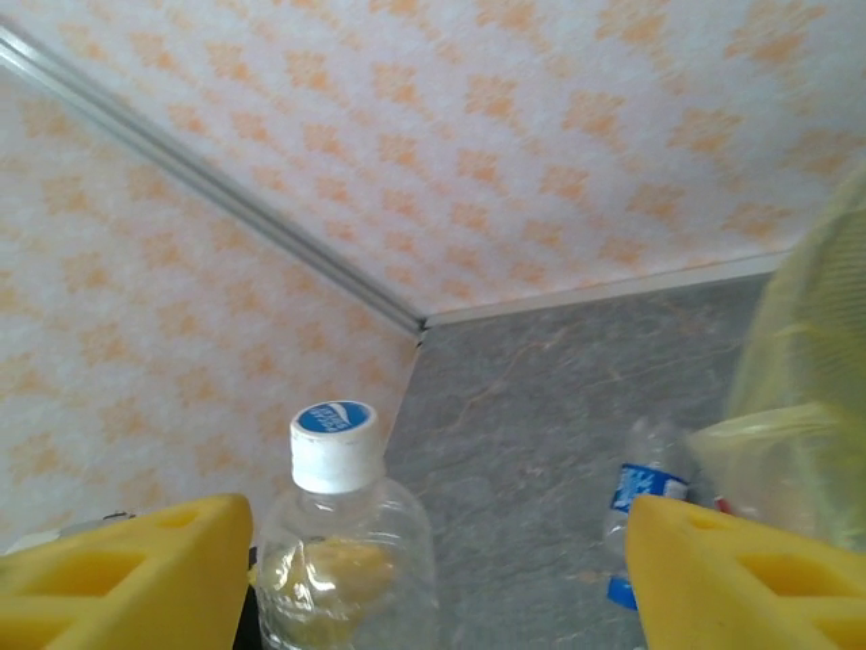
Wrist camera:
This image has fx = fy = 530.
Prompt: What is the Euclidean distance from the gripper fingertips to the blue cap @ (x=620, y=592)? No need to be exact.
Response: around 0.42 meters

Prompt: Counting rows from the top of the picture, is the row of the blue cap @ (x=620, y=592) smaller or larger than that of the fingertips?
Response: larger

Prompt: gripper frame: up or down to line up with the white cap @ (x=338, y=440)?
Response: down

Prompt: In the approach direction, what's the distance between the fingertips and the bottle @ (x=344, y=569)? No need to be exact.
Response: around 0.05 meters

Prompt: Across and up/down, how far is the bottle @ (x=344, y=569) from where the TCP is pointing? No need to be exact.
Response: 0.03 meters left; 0.07 meters down

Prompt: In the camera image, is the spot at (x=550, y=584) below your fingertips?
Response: yes

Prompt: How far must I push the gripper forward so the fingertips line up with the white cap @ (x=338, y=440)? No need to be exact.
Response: around 0.07 meters

